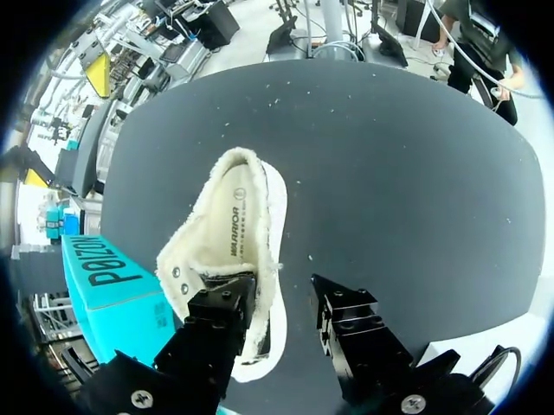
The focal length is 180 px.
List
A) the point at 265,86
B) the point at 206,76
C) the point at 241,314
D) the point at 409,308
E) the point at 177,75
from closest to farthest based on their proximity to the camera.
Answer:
the point at 241,314 < the point at 409,308 < the point at 265,86 < the point at 206,76 < the point at 177,75

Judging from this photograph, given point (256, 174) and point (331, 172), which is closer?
point (256, 174)

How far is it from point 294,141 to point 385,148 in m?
0.11

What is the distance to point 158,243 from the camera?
251 mm

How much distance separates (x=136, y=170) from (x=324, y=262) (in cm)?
40.0

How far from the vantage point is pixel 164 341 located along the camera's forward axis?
0.661 ft

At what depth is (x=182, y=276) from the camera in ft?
0.42

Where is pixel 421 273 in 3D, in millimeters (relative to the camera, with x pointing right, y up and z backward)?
(155, -68, -149)

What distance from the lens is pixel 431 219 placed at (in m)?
0.15

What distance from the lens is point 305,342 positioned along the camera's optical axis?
17.7 cm

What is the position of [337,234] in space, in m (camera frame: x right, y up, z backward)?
(0.057, -0.023, -0.181)

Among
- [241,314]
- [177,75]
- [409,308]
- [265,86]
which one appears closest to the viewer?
[241,314]

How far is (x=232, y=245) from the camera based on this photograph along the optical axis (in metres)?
0.17

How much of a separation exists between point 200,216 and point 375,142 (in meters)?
0.20

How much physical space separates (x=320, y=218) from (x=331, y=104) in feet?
0.47

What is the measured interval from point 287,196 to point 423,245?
0.536 feet

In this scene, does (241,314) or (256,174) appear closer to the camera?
(241,314)

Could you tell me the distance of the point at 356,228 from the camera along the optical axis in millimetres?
176

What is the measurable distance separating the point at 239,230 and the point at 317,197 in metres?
0.09

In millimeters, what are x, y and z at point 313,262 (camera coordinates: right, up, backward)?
(34, -53, -184)

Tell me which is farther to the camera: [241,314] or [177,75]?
[177,75]

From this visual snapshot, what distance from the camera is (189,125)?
25.5cm

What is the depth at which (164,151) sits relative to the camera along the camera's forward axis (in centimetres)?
26.8
